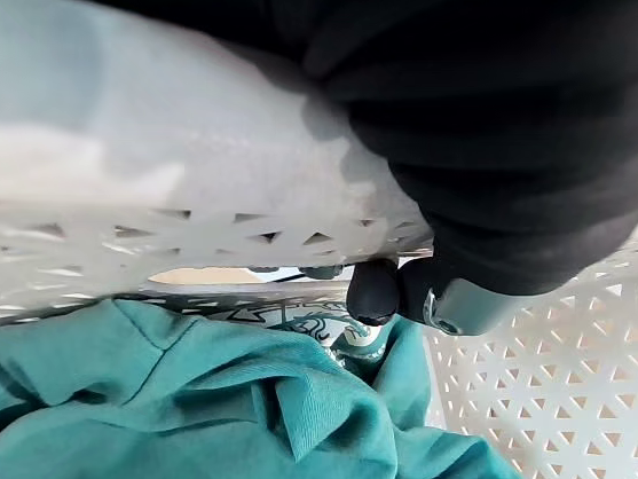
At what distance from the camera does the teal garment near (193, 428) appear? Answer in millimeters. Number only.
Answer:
121
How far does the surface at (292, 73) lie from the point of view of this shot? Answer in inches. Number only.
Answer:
2.4
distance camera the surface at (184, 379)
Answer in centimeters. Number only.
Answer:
11.8
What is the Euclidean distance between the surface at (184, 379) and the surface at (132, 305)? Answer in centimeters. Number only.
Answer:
3.1
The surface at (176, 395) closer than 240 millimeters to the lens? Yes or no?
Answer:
Yes
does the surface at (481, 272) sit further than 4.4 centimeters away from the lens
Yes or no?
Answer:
Yes
